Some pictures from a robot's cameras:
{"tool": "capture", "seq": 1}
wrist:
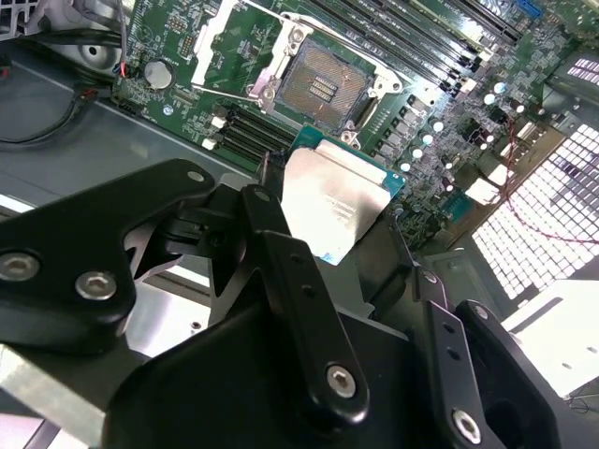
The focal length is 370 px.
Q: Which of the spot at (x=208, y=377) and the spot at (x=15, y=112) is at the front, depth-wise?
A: That would be the spot at (x=208, y=377).
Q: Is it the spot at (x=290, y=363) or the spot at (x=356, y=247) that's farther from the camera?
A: The spot at (x=356, y=247), I'd say.
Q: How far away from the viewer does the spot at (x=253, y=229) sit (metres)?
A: I'd say 0.096m.
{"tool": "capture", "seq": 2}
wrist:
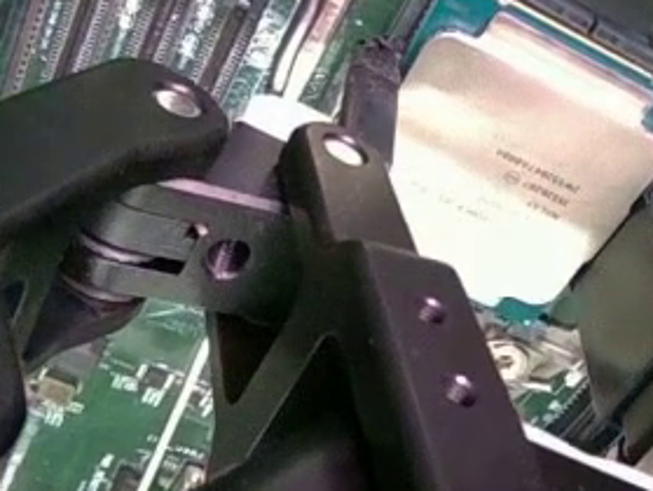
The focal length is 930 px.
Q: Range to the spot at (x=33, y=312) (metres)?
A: 0.102m or so.
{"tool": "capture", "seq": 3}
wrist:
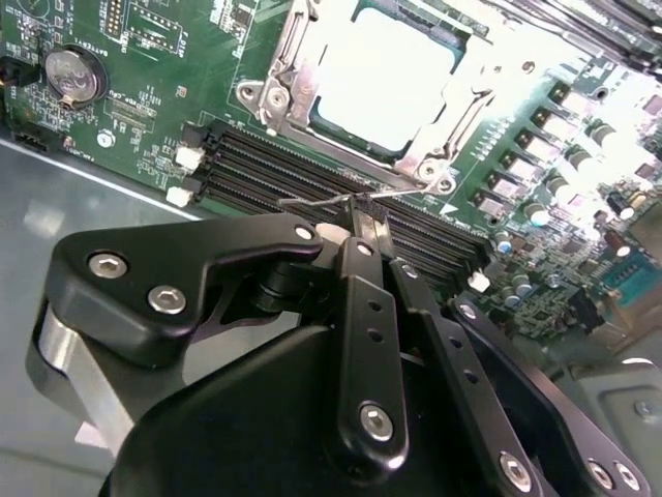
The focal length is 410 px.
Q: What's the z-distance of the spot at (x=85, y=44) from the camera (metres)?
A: It's 0.160m away.
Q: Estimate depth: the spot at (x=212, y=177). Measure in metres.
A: It's roughly 0.185m from the lens.
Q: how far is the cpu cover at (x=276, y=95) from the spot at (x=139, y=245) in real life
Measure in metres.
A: approx 0.100m
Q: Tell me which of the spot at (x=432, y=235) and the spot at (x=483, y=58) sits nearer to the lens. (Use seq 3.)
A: The spot at (x=483, y=58).
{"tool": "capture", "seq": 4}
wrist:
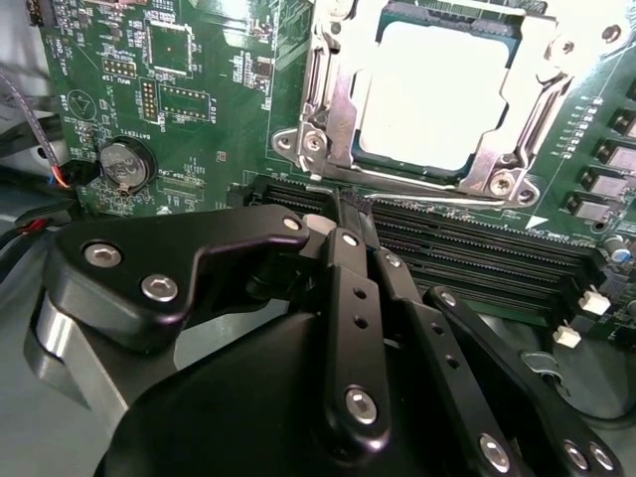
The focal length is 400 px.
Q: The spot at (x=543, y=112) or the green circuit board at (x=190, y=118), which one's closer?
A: The spot at (x=543, y=112) is closest.
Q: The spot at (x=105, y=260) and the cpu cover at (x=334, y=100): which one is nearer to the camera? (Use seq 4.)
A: the spot at (x=105, y=260)
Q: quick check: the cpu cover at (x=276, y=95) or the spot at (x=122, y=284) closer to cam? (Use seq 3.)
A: The spot at (x=122, y=284) is closer.
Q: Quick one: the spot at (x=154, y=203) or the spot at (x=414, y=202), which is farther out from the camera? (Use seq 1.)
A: The spot at (x=414, y=202) is more distant.
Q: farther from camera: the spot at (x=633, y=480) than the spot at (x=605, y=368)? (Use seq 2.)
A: no
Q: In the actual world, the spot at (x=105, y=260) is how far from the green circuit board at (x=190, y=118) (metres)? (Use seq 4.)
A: approx 0.095m
